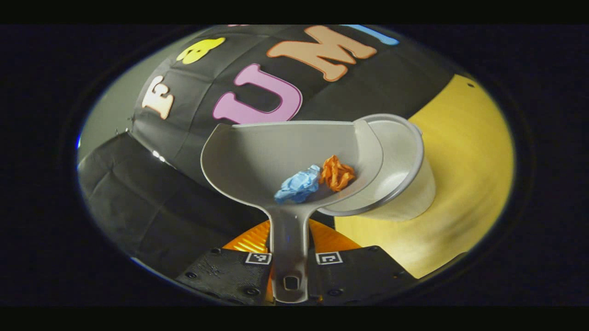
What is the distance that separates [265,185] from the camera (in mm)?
144

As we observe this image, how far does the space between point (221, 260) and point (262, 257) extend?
0.082 feet

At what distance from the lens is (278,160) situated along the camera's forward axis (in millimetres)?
150

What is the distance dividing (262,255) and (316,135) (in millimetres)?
137

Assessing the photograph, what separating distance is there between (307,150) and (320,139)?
2.1 centimetres

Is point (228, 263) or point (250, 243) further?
point (250, 243)

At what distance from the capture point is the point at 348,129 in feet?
0.511

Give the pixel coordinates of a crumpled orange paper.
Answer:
(337, 173)

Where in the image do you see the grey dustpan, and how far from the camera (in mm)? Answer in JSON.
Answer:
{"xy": [257, 156], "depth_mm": 150}

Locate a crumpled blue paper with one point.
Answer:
[297,185]

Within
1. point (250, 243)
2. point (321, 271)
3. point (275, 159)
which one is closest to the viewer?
point (321, 271)

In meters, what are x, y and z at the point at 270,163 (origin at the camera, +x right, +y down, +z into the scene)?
(-0.025, -0.004, 0.149)

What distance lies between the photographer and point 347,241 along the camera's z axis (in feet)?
0.298

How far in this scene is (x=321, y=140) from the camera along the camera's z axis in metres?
0.154

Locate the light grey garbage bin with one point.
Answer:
(405,179)

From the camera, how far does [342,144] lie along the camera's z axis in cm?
15.4

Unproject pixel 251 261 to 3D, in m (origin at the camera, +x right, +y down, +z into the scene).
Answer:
(-0.024, 0.061, 0.063)

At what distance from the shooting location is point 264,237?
99 mm

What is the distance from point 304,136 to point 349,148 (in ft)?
0.168

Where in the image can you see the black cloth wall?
(152, 202)

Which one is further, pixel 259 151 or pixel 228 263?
pixel 259 151

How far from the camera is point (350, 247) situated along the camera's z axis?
8.4 cm
